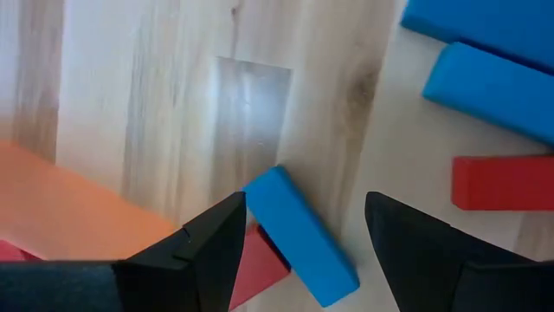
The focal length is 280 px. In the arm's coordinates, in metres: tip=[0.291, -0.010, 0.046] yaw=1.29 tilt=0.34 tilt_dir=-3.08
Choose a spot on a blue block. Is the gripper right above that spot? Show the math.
Blue block: pixel (299, 238)
Going straight down, the gripper lands at: (308, 191)
Gap right in the image ≈ -0.004 m
Gap up in the image ≈ -0.021 m
Image right, in the arm's axes = (cos(yaw), sin(yaw)) = (cos(1.29), sin(1.29)) = (0.277, 0.961)
Image up, in the arm's axes = (-sin(yaw), cos(yaw)) = (-0.961, 0.277)
Move = gap right × image right + gap up × image up = -0.004 × (0.277, 0.961) + (-0.021) × (-0.961, 0.277) = (0.019, -0.010) m
Goal = tip + move = (0.291, -0.010) + (0.019, -0.010) = (0.310, -0.020) m
Length of the move = √(0.019² + (-0.010)²) = 0.021 m
Lined up (within 0.02 m)? 0.021 ≥ 0.02, so no
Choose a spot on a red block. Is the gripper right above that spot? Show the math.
Red block: pixel (260, 263)
Going straight down, the gripper lands at: (308, 191)
Gap right in the image ≈ -0.025 m
Gap up in the image ≈ -0.036 m
Image right, in the arm's axes = (cos(yaw), sin(yaw)) = (cos(1.29), sin(1.29)) = (0.277, 0.961)
Image up, in the arm's axes = (-sin(yaw), cos(yaw)) = (-0.961, 0.277)
Move = gap right × image right + gap up × image up = -0.025 × (0.277, 0.961) + (-0.036) × (-0.961, 0.277) = (0.028, -0.034) m
Goal = tip + move = (0.291, -0.010) + (0.028, -0.034) = (0.319, -0.044) m
Length of the move = √(0.028² + (-0.034)²) = 0.044 m
Lined up (within 0.02 m)? 0.044 ≥ 0.02, so no
